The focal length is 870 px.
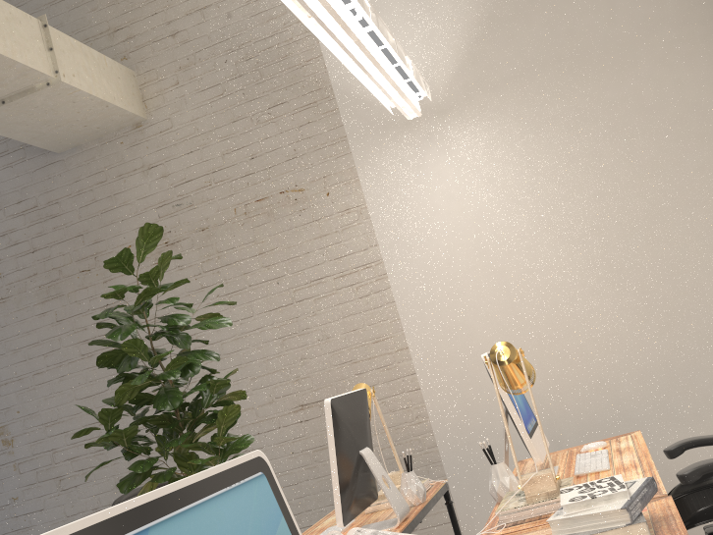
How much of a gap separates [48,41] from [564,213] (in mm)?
2609

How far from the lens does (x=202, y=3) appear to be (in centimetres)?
487

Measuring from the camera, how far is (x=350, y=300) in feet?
14.9

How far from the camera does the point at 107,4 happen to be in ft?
16.5

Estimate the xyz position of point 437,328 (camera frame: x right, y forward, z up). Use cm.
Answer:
(41, 442, -31)

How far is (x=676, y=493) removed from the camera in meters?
3.29

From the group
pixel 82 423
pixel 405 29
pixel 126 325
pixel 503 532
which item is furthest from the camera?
pixel 82 423

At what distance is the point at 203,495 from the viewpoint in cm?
74

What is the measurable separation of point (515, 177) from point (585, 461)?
169 cm

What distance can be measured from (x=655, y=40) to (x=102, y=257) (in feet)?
10.4

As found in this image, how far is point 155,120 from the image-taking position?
4901 millimetres

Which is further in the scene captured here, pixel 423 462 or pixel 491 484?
pixel 423 462

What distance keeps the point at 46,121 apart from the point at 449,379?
247 centimetres

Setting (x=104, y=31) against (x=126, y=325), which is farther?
(x=104, y=31)

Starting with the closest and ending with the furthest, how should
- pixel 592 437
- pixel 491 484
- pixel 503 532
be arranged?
pixel 503 532, pixel 491 484, pixel 592 437

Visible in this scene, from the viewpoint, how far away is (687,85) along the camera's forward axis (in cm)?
416

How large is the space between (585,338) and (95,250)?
2.73 m

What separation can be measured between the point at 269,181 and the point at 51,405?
1799mm

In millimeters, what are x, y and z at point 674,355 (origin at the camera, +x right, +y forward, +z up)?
(1500, 4113, -417)

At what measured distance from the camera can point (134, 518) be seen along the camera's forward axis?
635mm

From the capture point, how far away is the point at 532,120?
4.35 m

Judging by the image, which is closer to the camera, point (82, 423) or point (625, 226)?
point (625, 226)

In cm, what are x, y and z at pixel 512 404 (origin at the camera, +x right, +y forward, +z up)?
(53, 299, -47)
